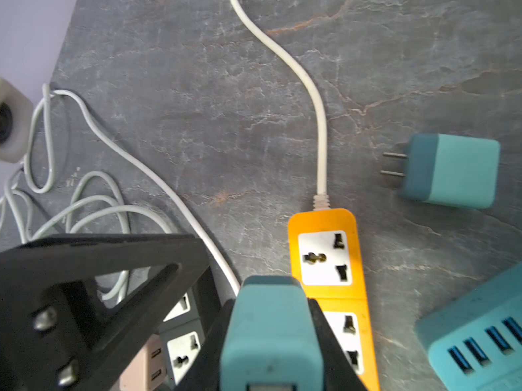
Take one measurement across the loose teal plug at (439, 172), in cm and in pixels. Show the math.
True span ≈ 4.2 cm
Endpoints: (436, 203), (443, 134)
Apparent span = sqrt((443 - 436)^2 + (203 - 134)^2) = 69 px
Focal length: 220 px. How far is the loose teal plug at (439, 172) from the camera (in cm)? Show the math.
Depth = focal length * true span / apparent span = 220 * 4.2 / 69 = 13.4 cm
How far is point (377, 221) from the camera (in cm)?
17.5
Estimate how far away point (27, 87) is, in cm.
41.5
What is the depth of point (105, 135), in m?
0.318
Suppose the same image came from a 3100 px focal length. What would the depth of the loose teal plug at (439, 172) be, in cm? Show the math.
Depth = focal length * true span / apparent span = 3100 * 4.2 / 69 = 188.7 cm
